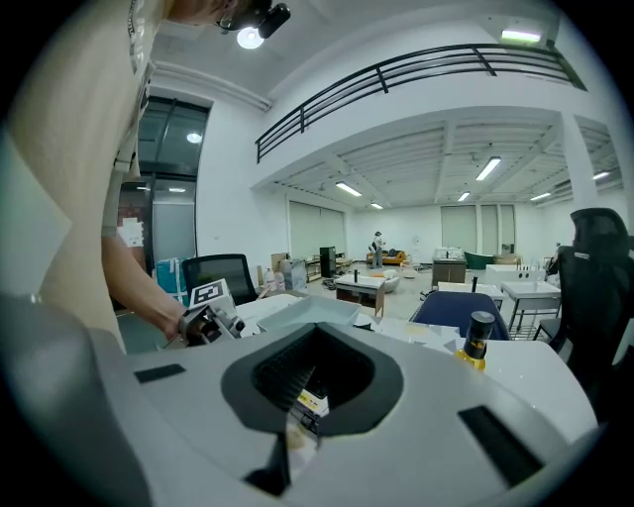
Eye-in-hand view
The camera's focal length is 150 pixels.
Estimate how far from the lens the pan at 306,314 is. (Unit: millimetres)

476 millimetres or so.

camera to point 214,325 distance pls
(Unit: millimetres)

175 millimetres or so.

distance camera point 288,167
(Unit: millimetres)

It's roughly 2465 millimetres from the lens.

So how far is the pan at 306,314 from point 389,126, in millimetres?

About 2069 millimetres, straight-line.

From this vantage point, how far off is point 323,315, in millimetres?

It's 467 millimetres away.

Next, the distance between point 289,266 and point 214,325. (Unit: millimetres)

Roughly 3469 millimetres.

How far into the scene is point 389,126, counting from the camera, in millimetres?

1345 millimetres from the camera.

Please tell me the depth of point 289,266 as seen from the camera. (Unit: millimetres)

I'd estimate 3589 millimetres.

